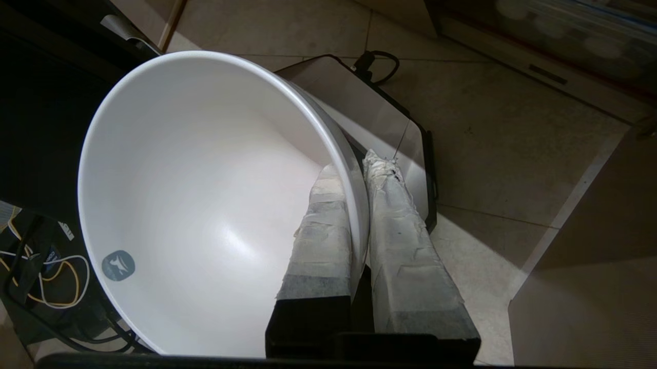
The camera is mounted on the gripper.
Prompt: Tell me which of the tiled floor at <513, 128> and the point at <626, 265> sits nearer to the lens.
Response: The point at <626, 265>.

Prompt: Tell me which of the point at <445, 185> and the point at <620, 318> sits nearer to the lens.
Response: The point at <620, 318>.

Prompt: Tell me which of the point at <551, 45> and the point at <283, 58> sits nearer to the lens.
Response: The point at <551, 45>.

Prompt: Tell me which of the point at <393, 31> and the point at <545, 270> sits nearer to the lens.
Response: The point at <545, 270>.

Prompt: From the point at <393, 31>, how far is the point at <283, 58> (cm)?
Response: About 31.6 centimeters.

